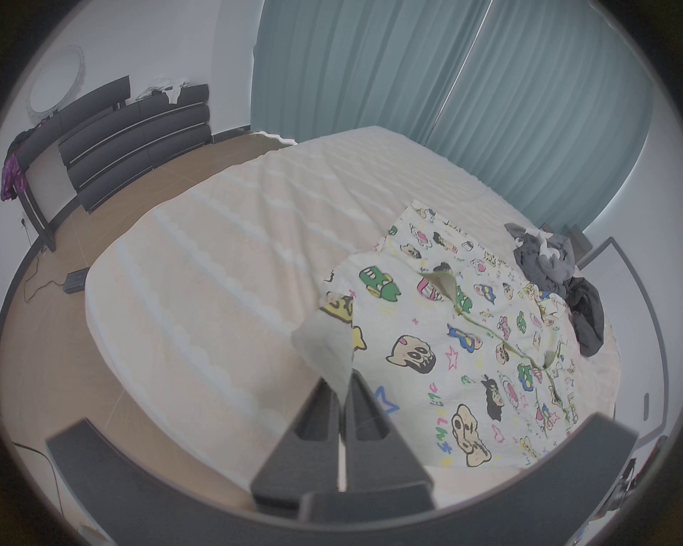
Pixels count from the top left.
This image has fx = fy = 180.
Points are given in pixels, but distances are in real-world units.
distance between the point at (425, 225) and the point at (239, 313) = 14 inches
distance between the point at (355, 111) and the point at (492, 317) = 64 inches
the point at (425, 225) distance from viewpoint = 14 inches
the point at (355, 111) depth value = 45 inches
the point at (239, 313) depth value = 7 inches
the point at (398, 215) observed depth = 14 inches
dist the point at (215, 390) to the point at (378, 165) = 24 inches
